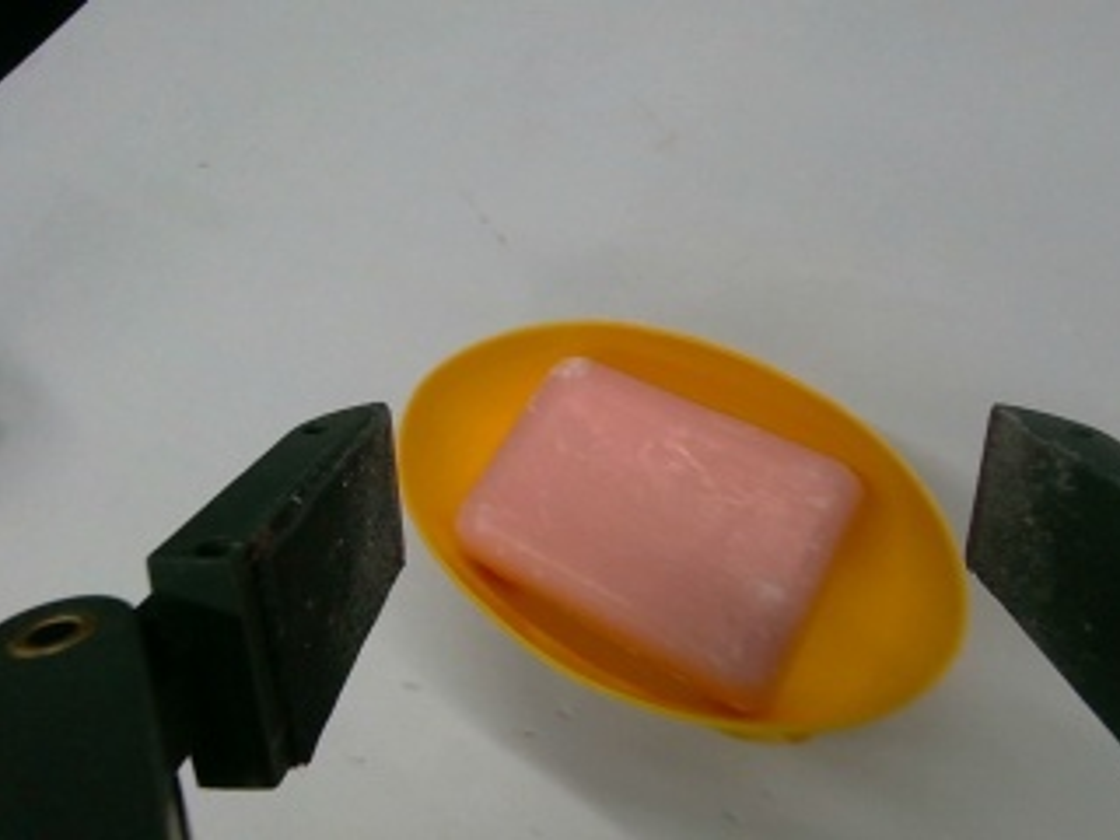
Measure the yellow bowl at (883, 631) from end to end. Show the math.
True size ≈ 12.8 cm
Edge pixels: (414, 393), (950, 661)
Apparent size = √((950 - 414)² + (661 - 393)²) = 599 px
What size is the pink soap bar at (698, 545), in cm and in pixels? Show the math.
True size ≈ 7.3 cm
Edge pixels: (498, 454), (810, 596)
Apparent size = √((810 - 498)² + (596 - 454)²) = 343 px
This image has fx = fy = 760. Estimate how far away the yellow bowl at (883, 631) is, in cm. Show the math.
Distance from the camera = focal length · true size / apparent size = 760 · 12.8 / 599 = 16.2 cm
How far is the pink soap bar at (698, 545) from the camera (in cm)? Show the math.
Distance from the camera = focal length · true size / apparent size = 760 · 7.3 / 343 = 16.2 cm
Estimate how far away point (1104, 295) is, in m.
0.216
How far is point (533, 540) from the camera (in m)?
0.159
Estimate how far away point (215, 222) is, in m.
0.313
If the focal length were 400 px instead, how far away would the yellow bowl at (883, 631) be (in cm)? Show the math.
Distance from the camera = focal length · true size / apparent size = 400 · 12.8 / 599 = 8.5 cm
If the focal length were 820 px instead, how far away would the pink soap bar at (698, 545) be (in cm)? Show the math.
Distance from the camera = focal length · true size / apparent size = 820 · 7.3 / 343 = 17.5 cm
